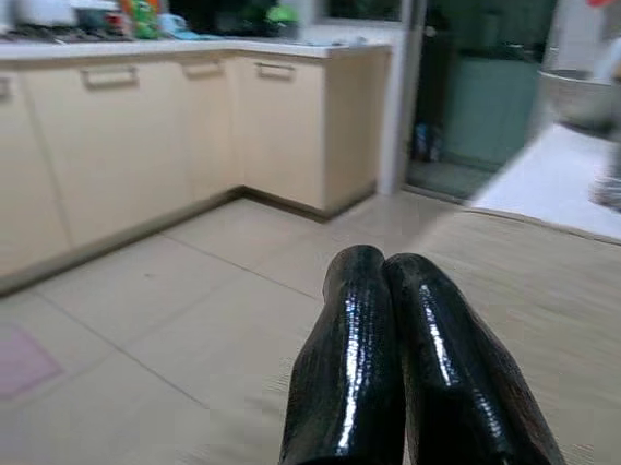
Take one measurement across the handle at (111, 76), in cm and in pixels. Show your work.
True span: about 15.2 cm
Edges: (82, 78), (137, 75)
Span in pixels = sqrt((137 - 82)^2 + (78 - 75)^2) = 55 px
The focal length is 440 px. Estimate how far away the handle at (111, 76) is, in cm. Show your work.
Distance from the camera = focal length * true span / span in pixels = 440 * 15.2 / 55 = 121.6 cm
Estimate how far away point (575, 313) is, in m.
0.228
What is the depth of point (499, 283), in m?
0.251
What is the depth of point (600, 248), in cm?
29.5
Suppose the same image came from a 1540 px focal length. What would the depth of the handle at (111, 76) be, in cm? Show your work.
Distance from the camera = focal length * true span / span in pixels = 1540 * 15.2 / 55 = 425.6 cm
